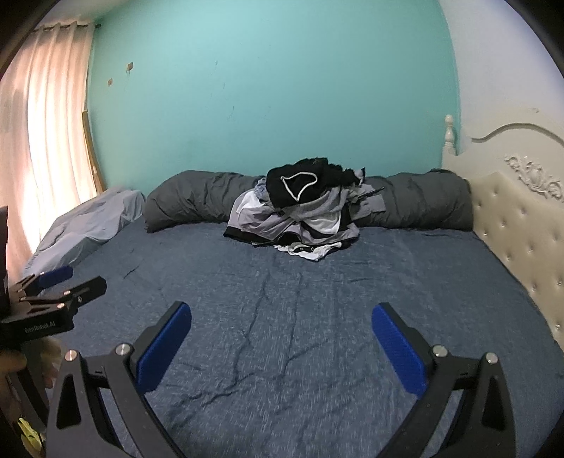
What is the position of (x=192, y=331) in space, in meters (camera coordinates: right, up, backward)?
(-0.232, -0.233, -0.505)

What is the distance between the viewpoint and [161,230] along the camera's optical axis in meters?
1.027

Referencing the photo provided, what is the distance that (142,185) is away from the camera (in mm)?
1422

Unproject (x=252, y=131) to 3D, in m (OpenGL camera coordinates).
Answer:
(-0.166, 0.652, -1.155)

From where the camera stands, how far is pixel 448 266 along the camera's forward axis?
2.057 ft

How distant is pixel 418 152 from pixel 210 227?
1.254m

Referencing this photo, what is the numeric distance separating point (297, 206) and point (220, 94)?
921 millimetres

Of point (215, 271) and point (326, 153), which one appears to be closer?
point (215, 271)

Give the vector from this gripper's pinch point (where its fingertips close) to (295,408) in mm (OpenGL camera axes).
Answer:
(27, -292, -209)

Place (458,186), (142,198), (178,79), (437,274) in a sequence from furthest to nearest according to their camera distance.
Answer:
(142,198) > (178,79) > (458,186) > (437,274)

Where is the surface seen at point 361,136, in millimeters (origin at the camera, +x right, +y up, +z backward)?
(454, 603, -1065)

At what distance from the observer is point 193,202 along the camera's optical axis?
3.295 ft

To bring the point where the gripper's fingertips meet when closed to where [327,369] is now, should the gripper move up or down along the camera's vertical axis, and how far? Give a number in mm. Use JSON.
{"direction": "down", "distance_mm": 240}

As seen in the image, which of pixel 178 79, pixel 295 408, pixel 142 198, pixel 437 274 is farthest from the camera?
pixel 142 198

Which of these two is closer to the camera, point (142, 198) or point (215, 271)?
point (215, 271)

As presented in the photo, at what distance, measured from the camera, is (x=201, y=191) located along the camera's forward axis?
3.363 feet

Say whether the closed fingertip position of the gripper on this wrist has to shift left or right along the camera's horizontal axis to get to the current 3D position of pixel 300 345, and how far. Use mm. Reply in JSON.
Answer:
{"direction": "right", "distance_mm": 45}

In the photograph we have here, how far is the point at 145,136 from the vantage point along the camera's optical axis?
1.226 m

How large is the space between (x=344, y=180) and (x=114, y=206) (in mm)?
1389

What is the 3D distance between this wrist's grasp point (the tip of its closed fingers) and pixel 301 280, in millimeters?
560

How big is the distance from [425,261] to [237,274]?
0.684m

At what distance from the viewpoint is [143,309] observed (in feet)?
1.838

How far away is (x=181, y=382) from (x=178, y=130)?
1.414 m

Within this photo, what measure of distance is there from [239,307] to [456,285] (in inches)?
27.69

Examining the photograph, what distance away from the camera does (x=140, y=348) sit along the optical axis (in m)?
0.071

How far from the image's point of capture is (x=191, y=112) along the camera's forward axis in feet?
3.684

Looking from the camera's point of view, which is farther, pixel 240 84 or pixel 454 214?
pixel 240 84
